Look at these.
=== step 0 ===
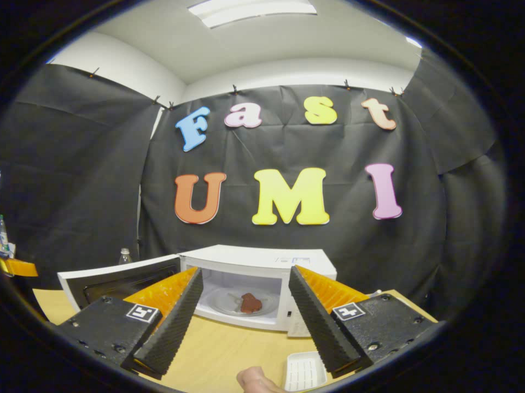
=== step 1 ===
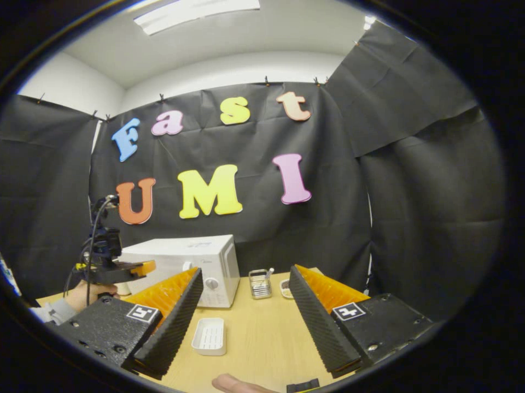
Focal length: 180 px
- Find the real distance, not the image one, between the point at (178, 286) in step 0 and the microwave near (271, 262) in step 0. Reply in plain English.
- Looks like 37.1 cm.
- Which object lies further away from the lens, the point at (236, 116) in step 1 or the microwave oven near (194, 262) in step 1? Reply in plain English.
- The point at (236, 116) in step 1, I'd say.
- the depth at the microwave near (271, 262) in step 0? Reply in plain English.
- About 44.1 cm from the camera.
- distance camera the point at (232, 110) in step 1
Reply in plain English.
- Approximately 101.2 cm.
